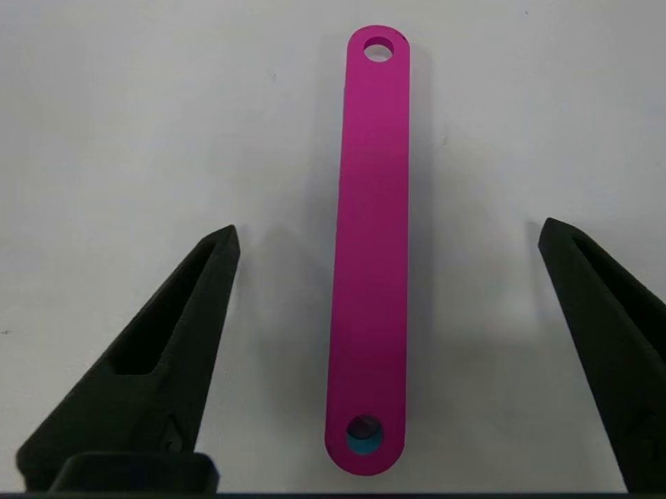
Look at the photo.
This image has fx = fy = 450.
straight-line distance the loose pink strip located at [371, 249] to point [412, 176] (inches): 1.4
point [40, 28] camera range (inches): 6.4
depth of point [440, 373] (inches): 5.0
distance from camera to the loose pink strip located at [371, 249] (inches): 4.8
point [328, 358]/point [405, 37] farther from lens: point [405, 37]
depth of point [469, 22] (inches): 6.3
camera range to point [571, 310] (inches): 4.3
